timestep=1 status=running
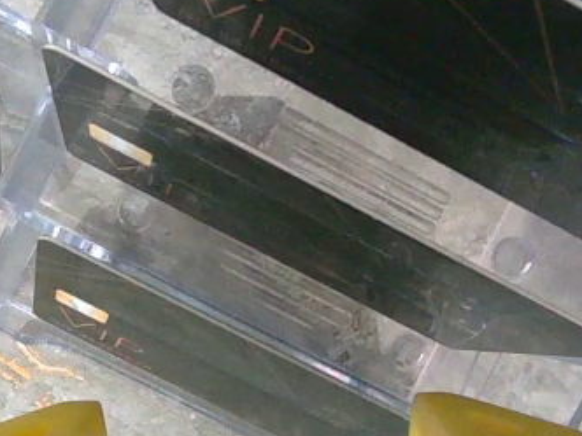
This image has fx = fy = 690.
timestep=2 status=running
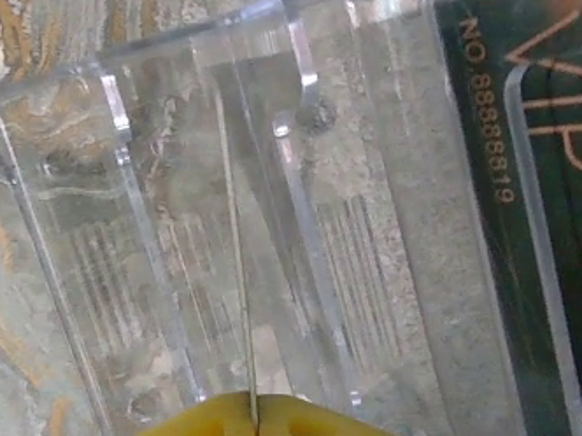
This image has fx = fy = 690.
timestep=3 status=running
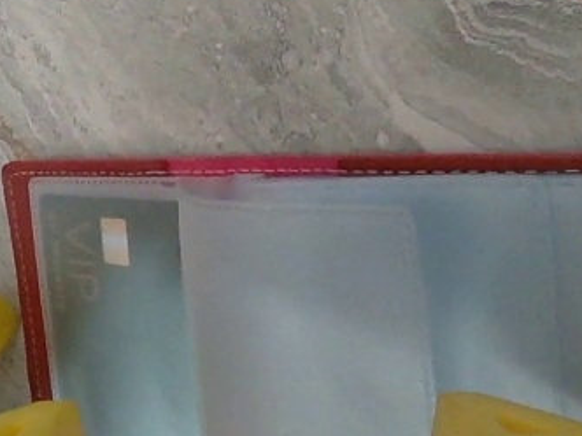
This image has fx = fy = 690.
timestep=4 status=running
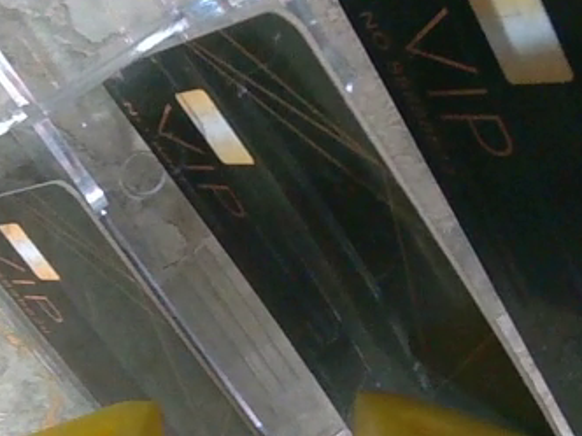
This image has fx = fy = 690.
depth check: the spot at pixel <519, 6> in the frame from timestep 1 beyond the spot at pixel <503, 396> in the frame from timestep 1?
Nope

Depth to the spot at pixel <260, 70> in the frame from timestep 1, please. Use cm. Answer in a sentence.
I'd estimate 15.6 centimetres.

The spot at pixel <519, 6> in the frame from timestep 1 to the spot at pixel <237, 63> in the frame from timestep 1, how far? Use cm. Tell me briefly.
Around 9.6 centimetres.

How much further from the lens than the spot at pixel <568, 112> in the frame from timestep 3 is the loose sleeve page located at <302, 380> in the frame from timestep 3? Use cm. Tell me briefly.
by 2.6 centimetres

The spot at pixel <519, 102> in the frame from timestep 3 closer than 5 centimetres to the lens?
Nope

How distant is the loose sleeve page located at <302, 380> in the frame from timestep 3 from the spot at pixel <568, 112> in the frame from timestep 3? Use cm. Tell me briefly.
6.7 centimetres

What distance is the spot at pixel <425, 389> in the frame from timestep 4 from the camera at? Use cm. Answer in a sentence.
The camera is 9.1 centimetres from the spot at pixel <425, 389> in the frame from timestep 4.

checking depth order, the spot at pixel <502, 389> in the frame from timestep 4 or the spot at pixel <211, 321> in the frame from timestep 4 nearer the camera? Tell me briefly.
The spot at pixel <502, 389> in the frame from timestep 4.

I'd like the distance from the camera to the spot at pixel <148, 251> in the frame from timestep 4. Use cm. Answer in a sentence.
Its depth is about 13.2 centimetres.

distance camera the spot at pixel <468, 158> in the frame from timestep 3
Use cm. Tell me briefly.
Roughly 11.6 centimetres.

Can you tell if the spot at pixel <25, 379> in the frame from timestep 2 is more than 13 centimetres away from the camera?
Yep

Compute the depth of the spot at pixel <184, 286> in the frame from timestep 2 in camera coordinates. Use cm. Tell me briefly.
About 16.2 centimetres from the camera.

